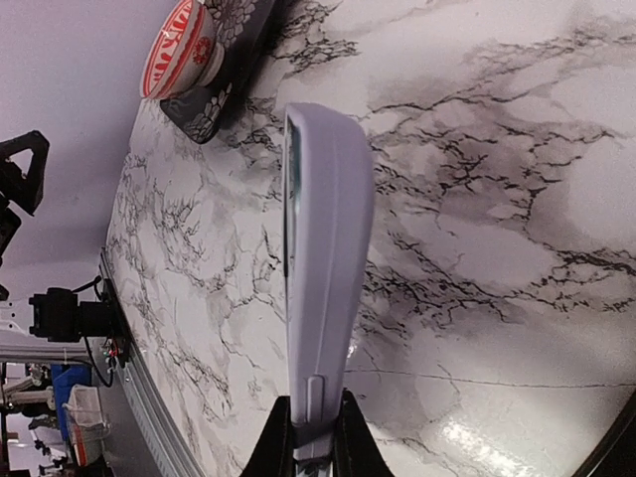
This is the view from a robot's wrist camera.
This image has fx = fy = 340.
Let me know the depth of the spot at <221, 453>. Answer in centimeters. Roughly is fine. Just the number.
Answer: 25
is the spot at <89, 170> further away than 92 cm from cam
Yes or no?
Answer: No
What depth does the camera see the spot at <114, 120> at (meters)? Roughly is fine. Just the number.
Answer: 0.60
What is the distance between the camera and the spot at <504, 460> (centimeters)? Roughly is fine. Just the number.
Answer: 11
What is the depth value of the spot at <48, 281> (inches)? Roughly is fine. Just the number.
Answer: 24
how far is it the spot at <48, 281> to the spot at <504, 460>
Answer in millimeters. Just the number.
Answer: 850
